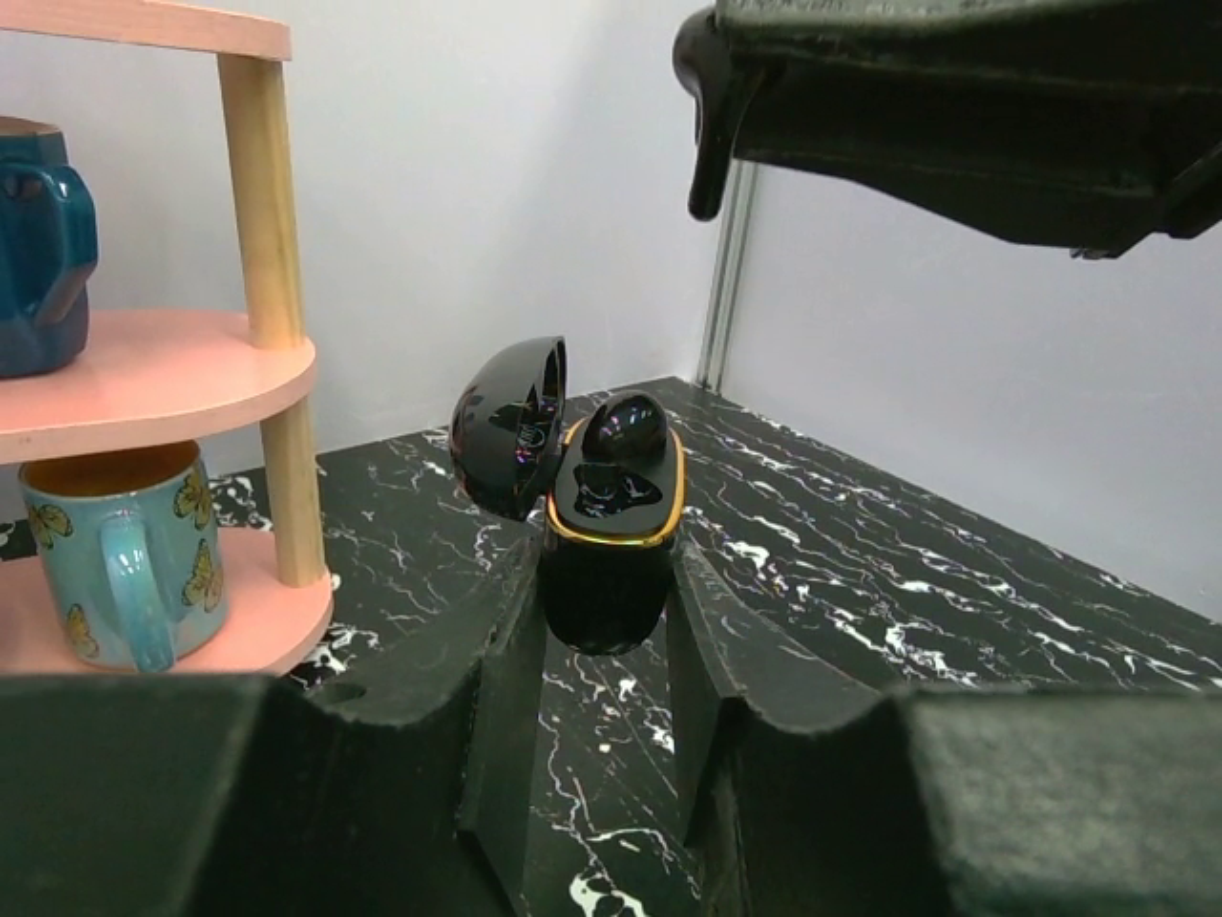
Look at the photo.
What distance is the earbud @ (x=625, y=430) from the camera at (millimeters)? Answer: 121 millimeters
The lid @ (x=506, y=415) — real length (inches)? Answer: 1 inch
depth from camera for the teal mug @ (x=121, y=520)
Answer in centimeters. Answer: 36 centimeters
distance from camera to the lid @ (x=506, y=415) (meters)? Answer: 0.11 meters
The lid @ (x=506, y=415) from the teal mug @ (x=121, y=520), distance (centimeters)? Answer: 34 centimeters
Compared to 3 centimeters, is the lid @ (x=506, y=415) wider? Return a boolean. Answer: false
